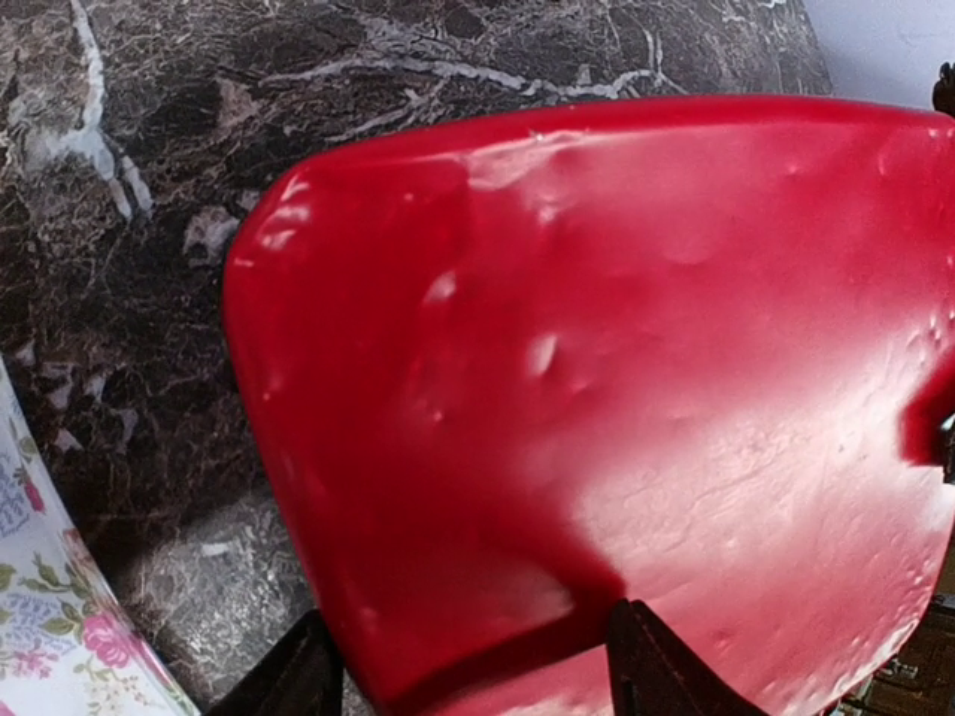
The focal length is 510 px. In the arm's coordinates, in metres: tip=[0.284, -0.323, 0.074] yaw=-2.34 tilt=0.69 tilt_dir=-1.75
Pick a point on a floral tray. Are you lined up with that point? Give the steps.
Floral tray: pixel (75, 660)
Spot straight below the gripper: (477, 631)
Offset right in the image ~ -0.089 m
Offset up in the image ~ -0.024 m
Image right, in the arm's axes = (cos(yaw), sin(yaw)) = (cos(-2.34), sin(-2.34)) = (-0.696, -0.718)
Image up, in the arm's axes = (-sin(yaw), cos(yaw)) = (0.718, -0.696)
Move = offset right * image right + offset up * image up = -0.089 * (-0.696, -0.718) + (-0.024) * (0.718, -0.696) = (0.045, 0.081) m
Goal = tip + move = (0.284, -0.323) + (0.045, 0.081) = (0.329, -0.242) m
Distance to move = sqrt(0.045**2 + 0.081**2) = 0.093 m
Lined up (within 0.02 m)? 0.093 >= 0.02, so no
